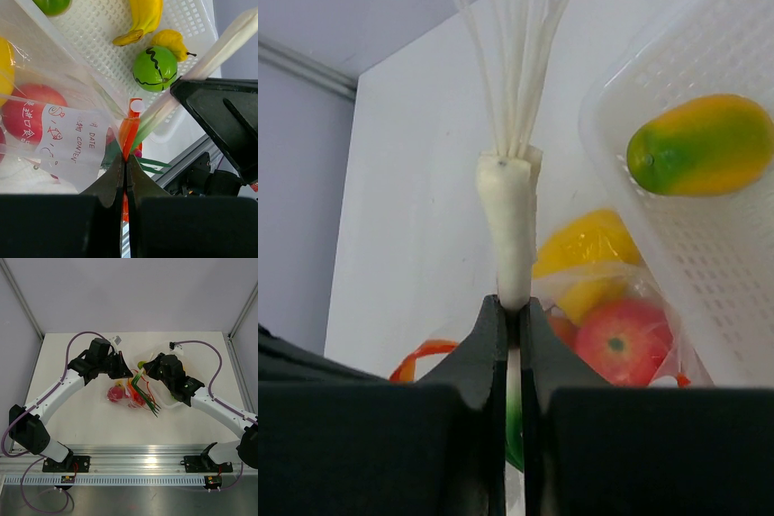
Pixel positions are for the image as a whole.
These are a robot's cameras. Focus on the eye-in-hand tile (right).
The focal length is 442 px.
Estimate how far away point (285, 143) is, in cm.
72.0
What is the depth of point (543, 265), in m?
0.368
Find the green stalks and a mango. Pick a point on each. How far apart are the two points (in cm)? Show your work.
Green stalks: pixel (511, 230), depth ≈ 10.9 cm
Mango: pixel (703, 145), depth ≈ 26.0 cm
Offset in the image plane ≈ 12.5 cm
Depth offset = 26.0 - 10.9 = 15.1 cm
Distance = √(offset in the image plane² + depth offset²) = √(12.5² + 15.1²) = 19.6 cm
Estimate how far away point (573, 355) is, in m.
0.095
